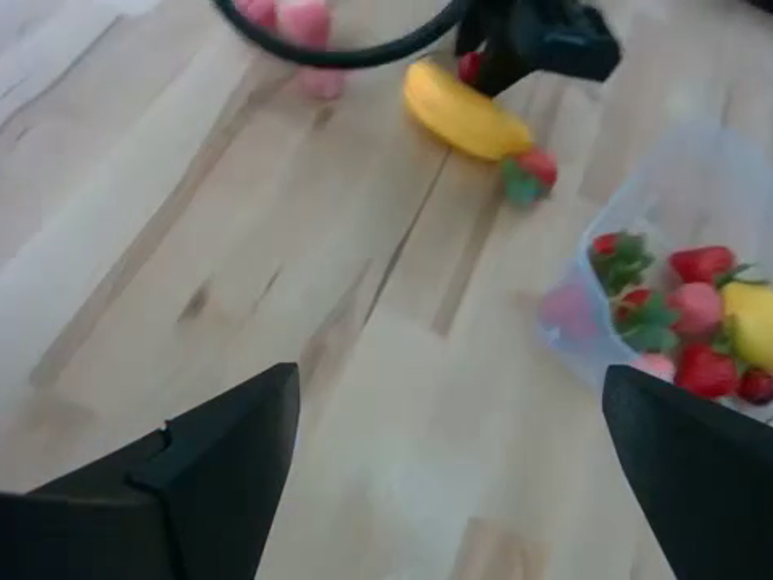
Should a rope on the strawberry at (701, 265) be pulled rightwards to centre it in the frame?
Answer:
No.
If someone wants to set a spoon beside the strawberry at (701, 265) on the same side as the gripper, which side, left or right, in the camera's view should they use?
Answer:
Left.
